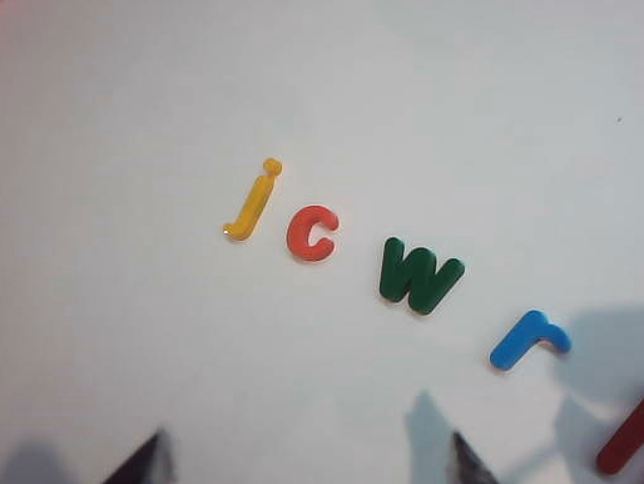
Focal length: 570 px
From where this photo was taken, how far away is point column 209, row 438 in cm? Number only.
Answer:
23.9
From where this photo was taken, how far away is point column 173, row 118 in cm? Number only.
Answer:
32.2
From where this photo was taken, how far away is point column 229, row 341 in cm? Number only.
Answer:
25.0
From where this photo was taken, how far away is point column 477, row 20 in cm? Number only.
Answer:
24.3
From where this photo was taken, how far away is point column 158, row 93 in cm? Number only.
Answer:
33.7
